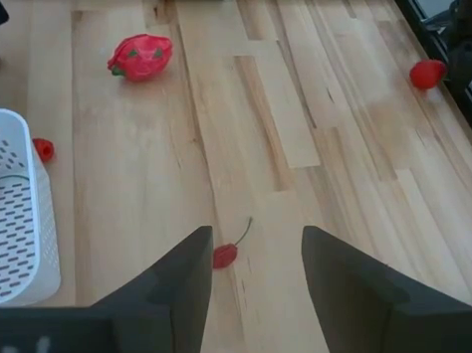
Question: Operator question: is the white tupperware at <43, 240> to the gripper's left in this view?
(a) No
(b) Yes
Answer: b

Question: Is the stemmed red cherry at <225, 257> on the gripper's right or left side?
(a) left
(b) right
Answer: a

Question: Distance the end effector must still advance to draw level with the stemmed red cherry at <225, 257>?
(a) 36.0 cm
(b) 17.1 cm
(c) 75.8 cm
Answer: b

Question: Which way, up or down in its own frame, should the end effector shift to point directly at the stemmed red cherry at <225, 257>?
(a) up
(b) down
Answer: b

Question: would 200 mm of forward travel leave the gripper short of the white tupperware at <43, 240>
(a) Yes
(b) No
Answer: b

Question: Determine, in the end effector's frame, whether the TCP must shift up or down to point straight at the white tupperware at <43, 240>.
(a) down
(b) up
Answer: a

